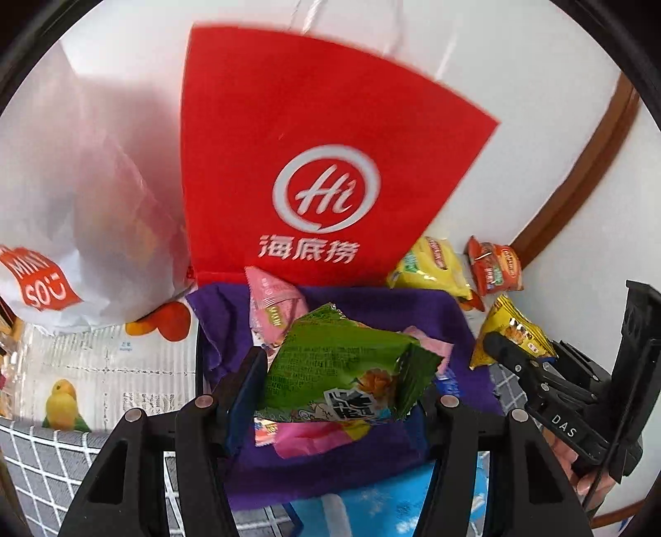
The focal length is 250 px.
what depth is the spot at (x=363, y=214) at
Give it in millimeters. Estimated at 215 mm.
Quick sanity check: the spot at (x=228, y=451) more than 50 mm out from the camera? yes
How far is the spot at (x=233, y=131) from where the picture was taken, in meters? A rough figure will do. About 0.13 m.
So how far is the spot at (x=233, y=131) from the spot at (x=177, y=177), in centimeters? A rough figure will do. It comes to 15 cm.
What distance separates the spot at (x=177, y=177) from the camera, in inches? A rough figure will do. Its depth is about 9 in.
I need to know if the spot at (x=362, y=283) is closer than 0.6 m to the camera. yes
